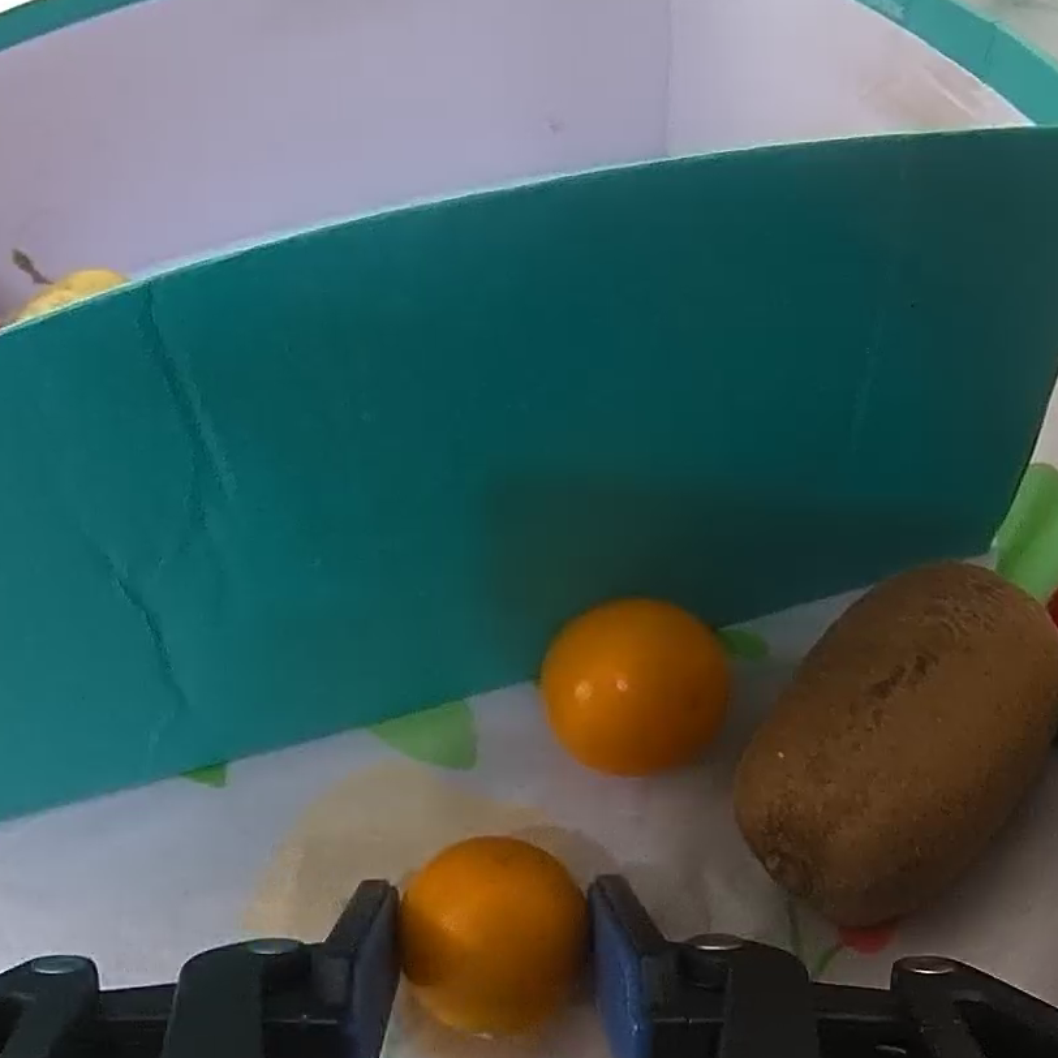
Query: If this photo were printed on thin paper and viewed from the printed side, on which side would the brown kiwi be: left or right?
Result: Right
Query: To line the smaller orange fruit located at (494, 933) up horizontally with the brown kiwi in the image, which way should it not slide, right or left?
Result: Left
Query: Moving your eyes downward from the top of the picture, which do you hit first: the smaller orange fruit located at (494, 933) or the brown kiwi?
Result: The brown kiwi
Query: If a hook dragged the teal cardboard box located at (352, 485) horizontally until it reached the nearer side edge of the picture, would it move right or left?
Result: Left
